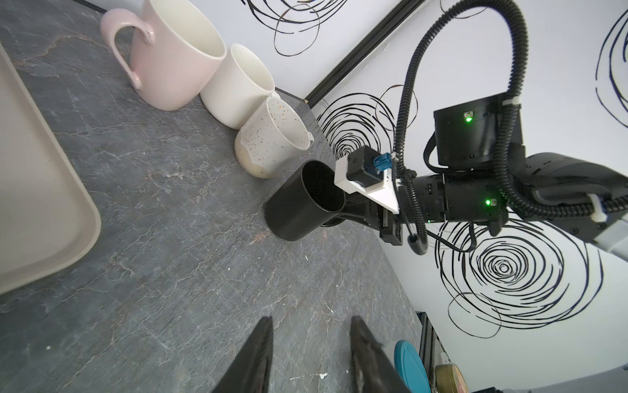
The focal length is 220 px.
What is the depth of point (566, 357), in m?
0.511
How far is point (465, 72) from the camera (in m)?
0.544
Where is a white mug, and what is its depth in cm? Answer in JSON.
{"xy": [273, 137], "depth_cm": 30.0}
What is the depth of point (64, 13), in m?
0.245
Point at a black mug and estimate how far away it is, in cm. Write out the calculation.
Pixel: (308, 199)
Opposite edges: (284, 183), (324, 222)
Size in pixels = sqrt((324 - 284)**2 + (222 - 183)**2) = 56 px
True size ~ 7.4 cm
Distance from the camera = focal length * true size / size in pixels = 220 * 7.4 / 56 = 29.1 cm
